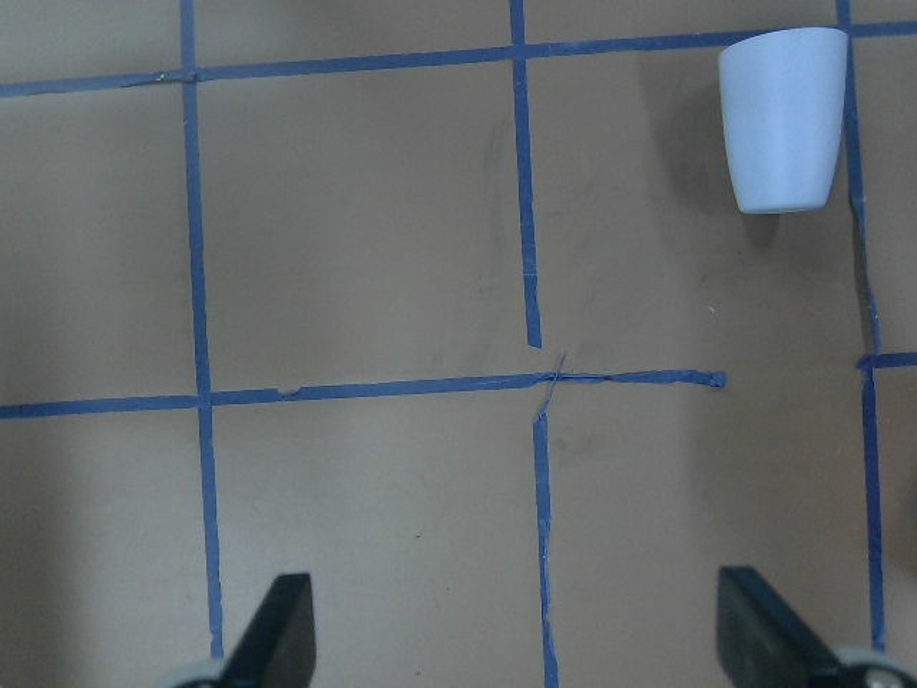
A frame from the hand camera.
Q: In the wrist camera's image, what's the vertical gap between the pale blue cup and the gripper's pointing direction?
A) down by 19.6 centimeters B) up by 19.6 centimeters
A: B
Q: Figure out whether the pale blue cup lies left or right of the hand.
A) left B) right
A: B
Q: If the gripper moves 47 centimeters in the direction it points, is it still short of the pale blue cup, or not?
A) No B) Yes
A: A
